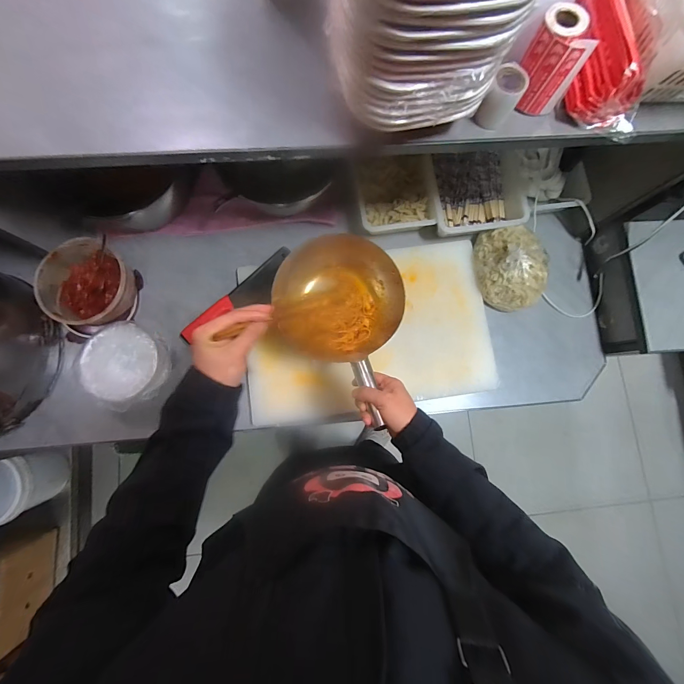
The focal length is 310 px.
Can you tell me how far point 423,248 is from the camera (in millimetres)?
706

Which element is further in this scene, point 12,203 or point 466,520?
point 12,203

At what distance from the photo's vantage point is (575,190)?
720 mm

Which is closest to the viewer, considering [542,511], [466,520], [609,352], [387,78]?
[387,78]

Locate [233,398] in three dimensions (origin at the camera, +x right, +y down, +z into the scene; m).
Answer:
(-0.144, 0.076, 0.418)

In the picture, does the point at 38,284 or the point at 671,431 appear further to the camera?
the point at 671,431

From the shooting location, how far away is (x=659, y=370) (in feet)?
4.734

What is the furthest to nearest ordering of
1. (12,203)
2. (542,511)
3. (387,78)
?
(542,511) → (12,203) → (387,78)

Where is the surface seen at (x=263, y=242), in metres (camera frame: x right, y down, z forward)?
(-0.192, -0.243, 0.771)

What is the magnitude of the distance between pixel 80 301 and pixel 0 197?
0.678 feet

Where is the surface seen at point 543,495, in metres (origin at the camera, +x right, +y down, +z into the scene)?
(0.904, 0.690, 1.414)

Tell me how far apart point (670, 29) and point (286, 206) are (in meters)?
0.614

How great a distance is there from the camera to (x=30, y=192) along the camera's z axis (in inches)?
23.08

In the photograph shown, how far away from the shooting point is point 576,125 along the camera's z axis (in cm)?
42.7

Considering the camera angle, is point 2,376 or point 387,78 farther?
point 2,376

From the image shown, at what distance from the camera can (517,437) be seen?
56.07 inches

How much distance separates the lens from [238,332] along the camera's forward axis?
0.411 m

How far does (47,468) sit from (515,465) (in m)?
1.810

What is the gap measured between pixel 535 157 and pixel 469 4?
23.58 inches

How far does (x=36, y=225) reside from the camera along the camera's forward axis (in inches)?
24.10

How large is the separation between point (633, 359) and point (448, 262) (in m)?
1.359

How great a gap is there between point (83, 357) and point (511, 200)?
971mm

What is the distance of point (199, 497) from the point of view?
1.319ft
